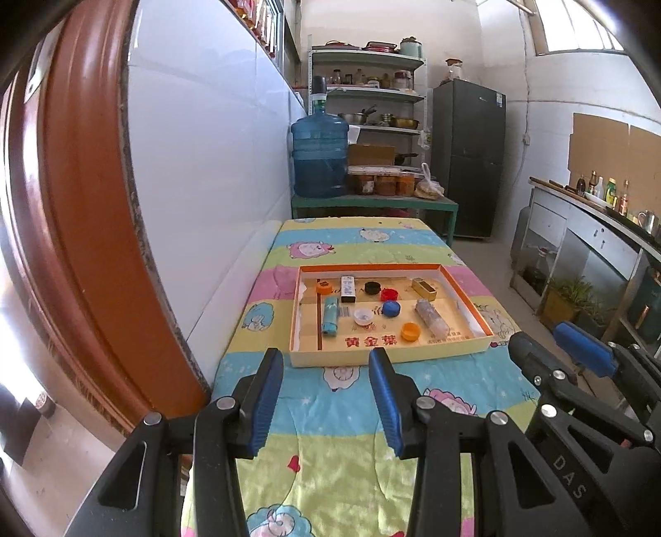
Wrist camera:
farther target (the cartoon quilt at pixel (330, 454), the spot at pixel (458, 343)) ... the spot at pixel (458, 343)
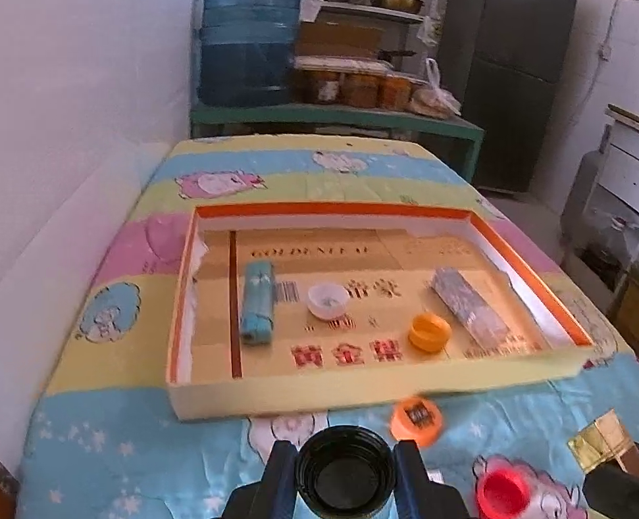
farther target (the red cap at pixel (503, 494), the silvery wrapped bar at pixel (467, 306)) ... the silvery wrapped bar
